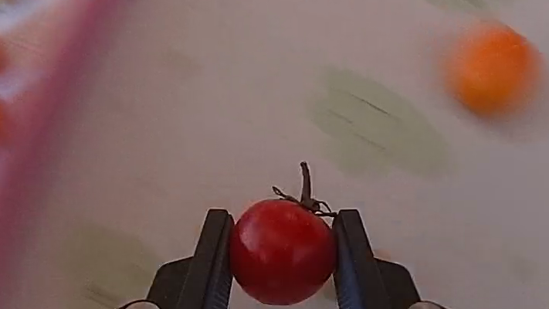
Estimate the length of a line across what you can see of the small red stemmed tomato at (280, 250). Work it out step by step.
Real span ≈ 2.6 cm
Endpoints: (240, 285), (321, 216)
Apparent span = sqrt((321 - 240)^2 + (285 - 216)^2) = 106 px
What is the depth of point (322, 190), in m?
0.19
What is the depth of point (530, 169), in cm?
18.1
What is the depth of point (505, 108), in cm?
18.8
